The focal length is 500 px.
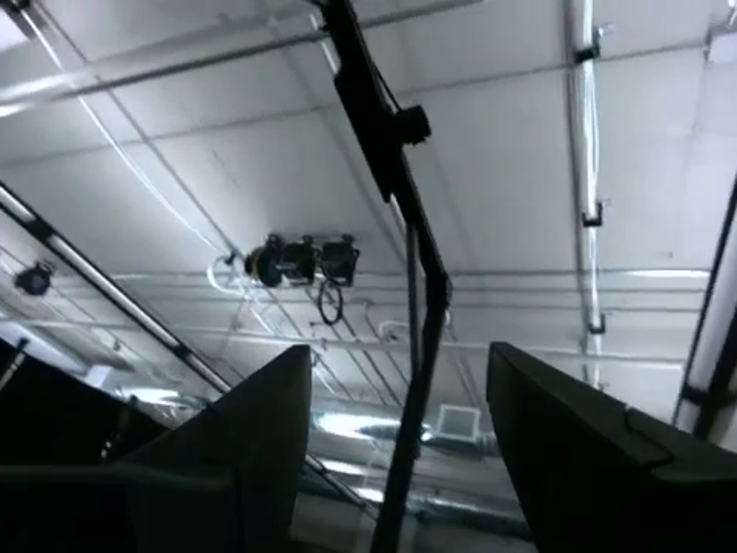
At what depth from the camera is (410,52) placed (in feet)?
6.499

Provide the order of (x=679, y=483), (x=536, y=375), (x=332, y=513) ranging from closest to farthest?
(x=679, y=483), (x=536, y=375), (x=332, y=513)

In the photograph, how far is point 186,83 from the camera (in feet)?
7.715

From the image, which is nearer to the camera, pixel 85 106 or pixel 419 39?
pixel 419 39

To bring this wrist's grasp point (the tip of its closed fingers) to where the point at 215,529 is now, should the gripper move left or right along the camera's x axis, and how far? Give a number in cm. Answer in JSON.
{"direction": "left", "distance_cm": 2.2}

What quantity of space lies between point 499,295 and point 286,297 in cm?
146.3

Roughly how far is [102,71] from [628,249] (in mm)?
2785

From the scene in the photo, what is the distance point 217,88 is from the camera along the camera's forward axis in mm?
2341

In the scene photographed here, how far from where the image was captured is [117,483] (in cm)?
3.4

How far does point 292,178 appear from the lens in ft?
8.938

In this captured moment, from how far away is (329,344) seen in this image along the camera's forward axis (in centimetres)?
378.9

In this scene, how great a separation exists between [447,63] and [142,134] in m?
1.701

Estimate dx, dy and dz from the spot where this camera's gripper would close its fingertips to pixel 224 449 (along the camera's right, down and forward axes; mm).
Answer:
(-24, 2, -49)

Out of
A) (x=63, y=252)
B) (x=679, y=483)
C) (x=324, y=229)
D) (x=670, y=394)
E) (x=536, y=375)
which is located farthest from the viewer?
(x=670, y=394)

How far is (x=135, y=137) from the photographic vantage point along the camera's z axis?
2.693 meters

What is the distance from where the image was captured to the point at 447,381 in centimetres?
410.2

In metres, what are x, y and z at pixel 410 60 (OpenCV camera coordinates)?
(0.167, -0.866, 2.007)

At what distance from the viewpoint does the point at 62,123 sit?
8.864ft

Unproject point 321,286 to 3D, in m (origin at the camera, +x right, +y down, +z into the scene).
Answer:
(-0.293, 0.062, 3.081)

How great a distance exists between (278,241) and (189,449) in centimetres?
311.5

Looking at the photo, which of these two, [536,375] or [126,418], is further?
[126,418]

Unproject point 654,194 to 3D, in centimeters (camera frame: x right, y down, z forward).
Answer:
(130.3, -37.4, 231.2)

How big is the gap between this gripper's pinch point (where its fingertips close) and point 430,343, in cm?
95.6

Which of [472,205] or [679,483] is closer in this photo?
[679,483]

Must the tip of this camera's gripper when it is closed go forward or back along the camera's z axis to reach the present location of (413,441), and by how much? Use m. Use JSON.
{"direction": "forward", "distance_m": 0.826}

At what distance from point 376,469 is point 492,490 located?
1.192 metres

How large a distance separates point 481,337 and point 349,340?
3.262ft
